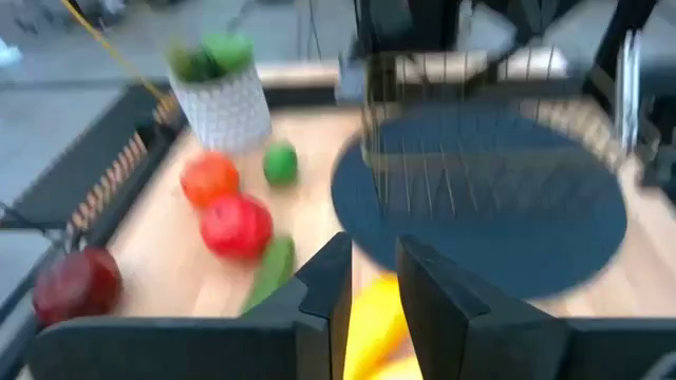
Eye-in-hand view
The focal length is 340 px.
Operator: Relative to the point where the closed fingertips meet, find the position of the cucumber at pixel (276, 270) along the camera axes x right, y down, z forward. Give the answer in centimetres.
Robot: -7.9, 6.4, 25.8
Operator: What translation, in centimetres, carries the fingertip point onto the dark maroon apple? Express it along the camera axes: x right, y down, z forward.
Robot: -27.8, 7.6, 23.6
